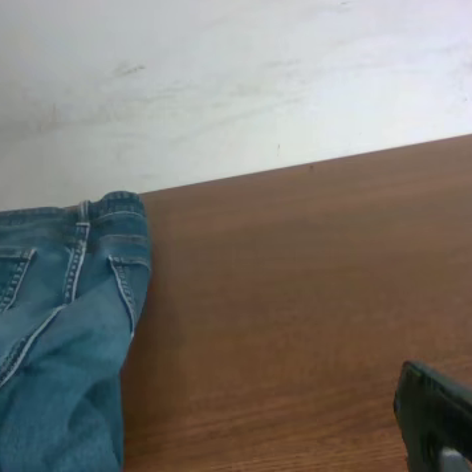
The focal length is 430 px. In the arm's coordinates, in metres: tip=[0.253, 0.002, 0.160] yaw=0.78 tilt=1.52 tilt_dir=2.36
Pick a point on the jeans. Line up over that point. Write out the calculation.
Jeans: pixel (13, 300)
Where the gripper would land: below the picture
Error right in the picture ≈ -0.165 m
Error up in the picture ≈ 0.214 m
Picture right, in the arm's axes = (cos(yaw), sin(yaw)) = (cos(0.78), sin(0.78)) = (0.711, 0.703)
Picture up, in the arm's axes = (-sin(yaw), cos(yaw)) = (-0.703, 0.711)
Move = error right · picture right + error up · picture up = -0.165 · (0.711, 0.703) + 0.214 · (-0.703, 0.711) = (-0.268, 0.036) m
New position = tip + move = (0.253, 0.002) + (-0.268, 0.036) = (-0.015, 0.038) m
Length of the move = √((-0.268)² + 0.036²) = 0.270 m
Lined up before the move (within 0.02 m)? 0.270 ≥ 0.02, so no
